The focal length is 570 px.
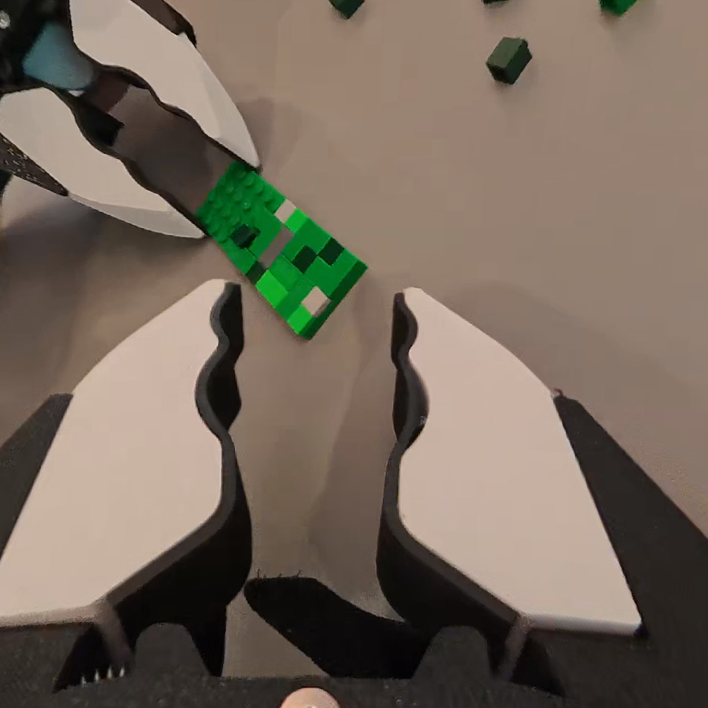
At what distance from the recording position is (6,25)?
0.20 meters

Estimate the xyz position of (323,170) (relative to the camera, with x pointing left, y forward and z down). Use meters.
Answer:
(0.013, 0.213, -0.071)

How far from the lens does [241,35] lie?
0.28m

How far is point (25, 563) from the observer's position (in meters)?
0.07

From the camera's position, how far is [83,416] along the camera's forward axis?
0.279 ft

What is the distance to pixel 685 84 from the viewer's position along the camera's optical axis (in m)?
0.15

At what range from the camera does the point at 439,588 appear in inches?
2.74

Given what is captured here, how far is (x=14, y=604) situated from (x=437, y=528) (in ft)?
0.16

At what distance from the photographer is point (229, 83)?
26.9 cm

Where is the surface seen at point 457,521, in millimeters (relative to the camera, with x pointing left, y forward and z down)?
(-13, 74, 21)

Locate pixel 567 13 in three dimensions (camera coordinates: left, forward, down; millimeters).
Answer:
(-63, 172, -104)

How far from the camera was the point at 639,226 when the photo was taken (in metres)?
0.14

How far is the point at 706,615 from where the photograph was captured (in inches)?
2.61
